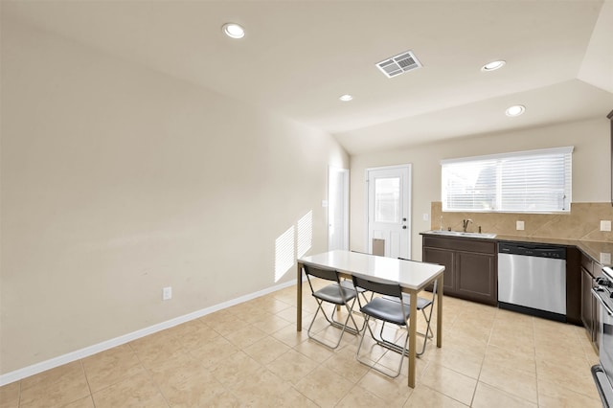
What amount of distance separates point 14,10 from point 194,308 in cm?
311

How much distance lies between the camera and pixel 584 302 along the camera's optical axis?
2.77 meters

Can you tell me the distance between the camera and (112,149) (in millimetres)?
2574

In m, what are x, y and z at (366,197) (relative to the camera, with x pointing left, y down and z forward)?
(-1.25, -0.13, 5.48)

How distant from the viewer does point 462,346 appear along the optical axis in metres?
2.57

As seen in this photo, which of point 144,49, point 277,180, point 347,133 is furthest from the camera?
point 347,133

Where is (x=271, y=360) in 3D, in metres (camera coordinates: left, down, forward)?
(0.31, 1.40, 2.35)

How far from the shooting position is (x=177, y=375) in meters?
2.17

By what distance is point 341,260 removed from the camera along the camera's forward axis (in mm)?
2814

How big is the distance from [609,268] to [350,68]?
2.75 m

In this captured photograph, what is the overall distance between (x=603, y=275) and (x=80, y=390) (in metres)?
4.14

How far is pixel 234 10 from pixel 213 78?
3.90 ft

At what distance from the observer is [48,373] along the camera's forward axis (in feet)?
7.22

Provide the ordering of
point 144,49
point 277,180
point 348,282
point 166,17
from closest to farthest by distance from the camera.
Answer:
point 166,17 < point 144,49 < point 348,282 < point 277,180

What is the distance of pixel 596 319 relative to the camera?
2.38m

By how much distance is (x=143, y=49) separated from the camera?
2.46m

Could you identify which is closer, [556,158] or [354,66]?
[354,66]

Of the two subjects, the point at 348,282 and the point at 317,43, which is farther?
the point at 348,282

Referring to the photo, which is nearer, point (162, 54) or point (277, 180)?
point (162, 54)

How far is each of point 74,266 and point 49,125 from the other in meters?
1.24

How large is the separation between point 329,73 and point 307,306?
288 centimetres

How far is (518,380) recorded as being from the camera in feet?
6.81

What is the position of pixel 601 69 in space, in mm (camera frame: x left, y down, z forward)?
(-2795, -1277, 2500)
